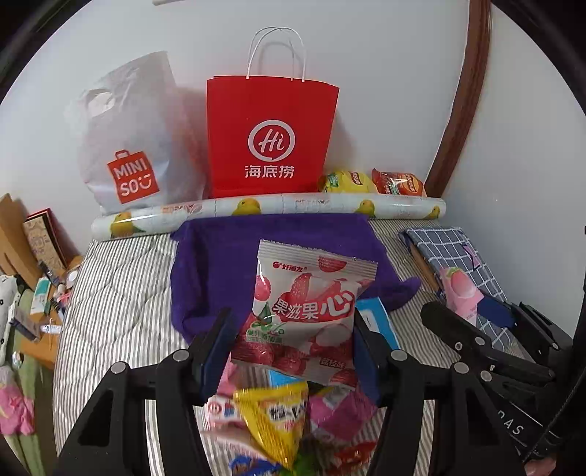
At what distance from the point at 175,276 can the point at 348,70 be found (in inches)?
21.46

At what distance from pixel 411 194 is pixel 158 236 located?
651 millimetres

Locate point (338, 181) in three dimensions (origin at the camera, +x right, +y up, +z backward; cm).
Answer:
(11.7, 17.4, -50.7)

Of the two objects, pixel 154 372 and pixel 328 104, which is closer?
pixel 154 372

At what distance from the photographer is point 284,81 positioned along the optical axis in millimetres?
286

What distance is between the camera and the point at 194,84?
0.332 meters

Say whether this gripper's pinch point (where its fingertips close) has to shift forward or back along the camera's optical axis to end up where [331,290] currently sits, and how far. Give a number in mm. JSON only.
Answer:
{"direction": "back", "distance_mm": 19}

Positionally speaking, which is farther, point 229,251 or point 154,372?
point 229,251

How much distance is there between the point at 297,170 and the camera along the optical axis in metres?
0.423

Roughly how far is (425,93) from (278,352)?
0.710 meters

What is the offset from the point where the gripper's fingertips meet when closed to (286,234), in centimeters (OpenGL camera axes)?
(-0.4, 7.2, -28.7)

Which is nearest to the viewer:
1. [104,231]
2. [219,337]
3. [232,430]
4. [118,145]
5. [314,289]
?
[219,337]

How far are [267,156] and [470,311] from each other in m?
0.390

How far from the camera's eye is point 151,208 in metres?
0.352

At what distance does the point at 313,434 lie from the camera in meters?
0.171

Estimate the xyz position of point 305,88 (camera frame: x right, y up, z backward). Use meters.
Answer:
(0.027, 0.278, -0.302)

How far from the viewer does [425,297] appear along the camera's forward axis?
14.25 inches

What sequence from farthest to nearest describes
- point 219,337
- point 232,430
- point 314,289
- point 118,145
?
point 118,145, point 232,430, point 314,289, point 219,337

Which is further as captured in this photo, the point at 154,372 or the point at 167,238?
the point at 167,238

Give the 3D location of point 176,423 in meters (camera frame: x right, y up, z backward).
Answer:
(-0.031, -0.046, -0.043)

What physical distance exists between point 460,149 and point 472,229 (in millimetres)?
264

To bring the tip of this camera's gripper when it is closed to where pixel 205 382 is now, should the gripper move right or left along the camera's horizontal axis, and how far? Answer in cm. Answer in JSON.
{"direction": "left", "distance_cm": 2.9}

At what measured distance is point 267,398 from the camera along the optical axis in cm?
17.2

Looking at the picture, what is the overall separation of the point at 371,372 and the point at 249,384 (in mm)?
215

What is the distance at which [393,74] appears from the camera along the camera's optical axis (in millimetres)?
382

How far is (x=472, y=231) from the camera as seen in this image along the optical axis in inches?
21.29

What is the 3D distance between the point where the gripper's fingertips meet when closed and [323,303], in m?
0.031
